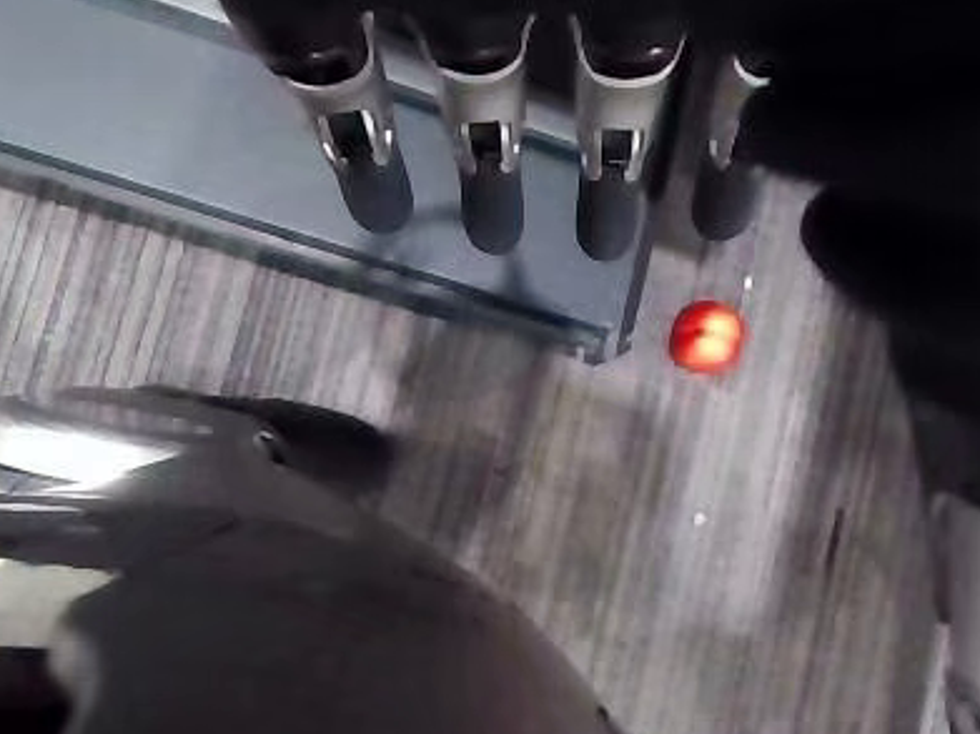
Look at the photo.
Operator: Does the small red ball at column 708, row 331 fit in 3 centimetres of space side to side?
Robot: no
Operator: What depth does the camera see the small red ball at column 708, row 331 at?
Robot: 0.544 metres
